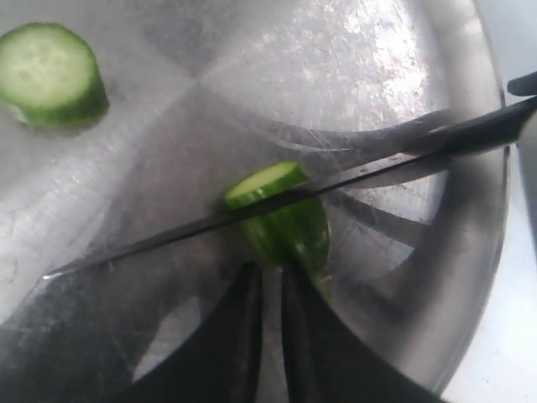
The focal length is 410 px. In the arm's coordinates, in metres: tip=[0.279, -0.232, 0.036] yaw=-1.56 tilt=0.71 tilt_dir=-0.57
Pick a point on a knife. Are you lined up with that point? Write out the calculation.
Knife: pixel (252, 211)
Where the gripper would land, going straight down: (265, 292)
Gap right in the image ≈ -0.008 m
Gap up in the image ≈ 0.023 m
Image right, in the arm's axes = (cos(yaw), sin(yaw)) = (cos(-1.56), sin(-1.56)) = (0.011, -1.000)
Image up, in the arm's axes = (-sin(yaw), cos(yaw)) = (1.000, 0.011)
Move = gap right · image right + gap up · image up = -0.008 · (0.011, -1.000) + 0.023 · (1.000, 0.011) = (0.023, 0.008) m
New position = tip + move = (0.279, -0.232) + (0.023, 0.008) = (0.302, -0.224) m
Length of the move = √(0.023² + 0.008²) = 0.024 m
Lined up (within 0.02 m)? 0.024 ≥ 0.02, so no
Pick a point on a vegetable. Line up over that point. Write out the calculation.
Vegetable: pixel (289, 227)
Where the gripper would land, going straight down: (265, 292)
Gap right in the image ≈ 0.002 m
Gap up in the image ≈ 0.018 m
Image right, in the arm's axes = (cos(yaw), sin(yaw)) = (cos(-1.56), sin(-1.56)) = (0.011, -1.000)
Image up, in the arm's axes = (-sin(yaw), cos(yaw)) = (1.000, 0.011)
Move = gap right · image right + gap up · image up = 0.002 · (0.011, -1.000) + 0.018 · (1.000, 0.011) = (0.018, -0.002) m
New position = tip + move = (0.279, -0.232) + (0.018, -0.002) = (0.297, -0.234) m
Length of the move = √(0.018² + (-0.002)²) = 0.018 m
Lined up before moving (within 0.02 m)? 0.018 < 0.02, so yes
